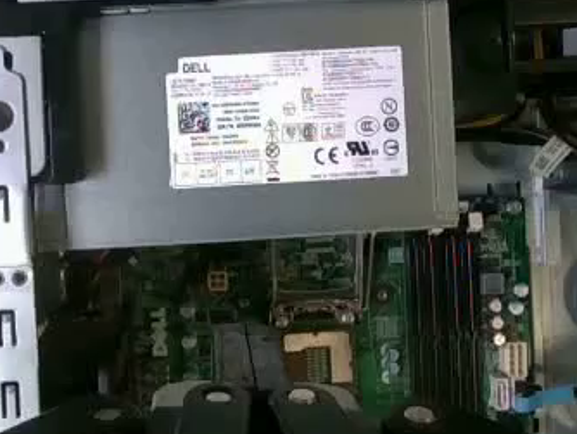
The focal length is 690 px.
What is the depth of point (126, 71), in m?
0.223
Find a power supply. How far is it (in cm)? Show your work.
Position in the image: (247, 118)
Opposite edges: (83, 128), (451, 106)
Size in pixels = sqrt((451 - 83)^2 + (128 - 106)^2) = 369 px
Actual size: about 12.1 cm
Depth = focal length * actual size / size in pixels = 690 * 12.1 / 369 = 22.6 cm
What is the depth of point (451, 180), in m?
0.225
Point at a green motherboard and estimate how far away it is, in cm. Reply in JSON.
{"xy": [215, 301], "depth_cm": 36.7}
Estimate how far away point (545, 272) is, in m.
0.379
